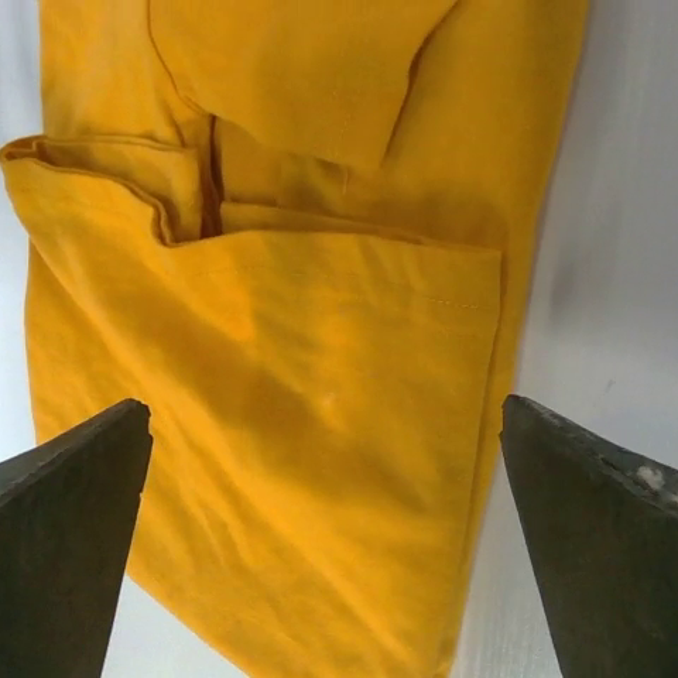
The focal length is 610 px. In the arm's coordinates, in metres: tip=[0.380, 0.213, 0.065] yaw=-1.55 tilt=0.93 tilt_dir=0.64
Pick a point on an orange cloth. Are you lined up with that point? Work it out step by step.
Orange cloth: at (278, 180)
Going straight down, the gripper lands at: (398, 384)
Offset right in the picture ≈ -0.045 m
Offset up in the picture ≈ 0.060 m
Picture right, in the arm's axes = (cos(yaw), sin(yaw)) = (cos(-1.55), sin(-1.55)) = (0.021, -1.000)
Picture up, in the arm's axes = (-sin(yaw), cos(yaw)) = (1.000, 0.021)
Move = offset right × picture right + offset up × picture up = -0.045 × (0.021, -1.000) + 0.060 × (1.000, 0.021) = (0.059, 0.046) m
Goal = tip + move = (0.380, 0.213) + (0.059, 0.046) = (0.439, 0.259) m
Distance to move = √(0.059² + 0.046²) = 0.075 m
Lined up (within 0.02 m)? 0.075 ≥ 0.02, so no
